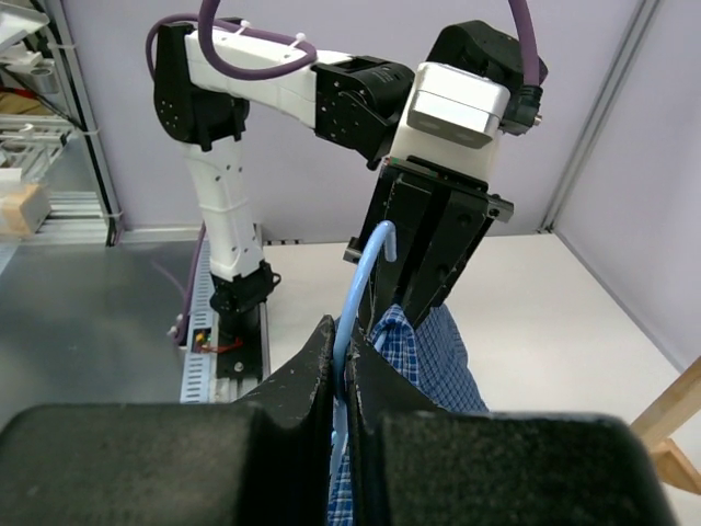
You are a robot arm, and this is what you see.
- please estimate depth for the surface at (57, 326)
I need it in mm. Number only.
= 687
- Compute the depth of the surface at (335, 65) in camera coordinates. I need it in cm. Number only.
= 34.1
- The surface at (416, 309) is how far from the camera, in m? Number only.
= 0.259
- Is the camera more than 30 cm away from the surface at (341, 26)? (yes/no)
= Yes
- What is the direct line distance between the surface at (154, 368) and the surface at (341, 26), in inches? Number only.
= 24.9
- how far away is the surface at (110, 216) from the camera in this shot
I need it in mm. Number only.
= 848
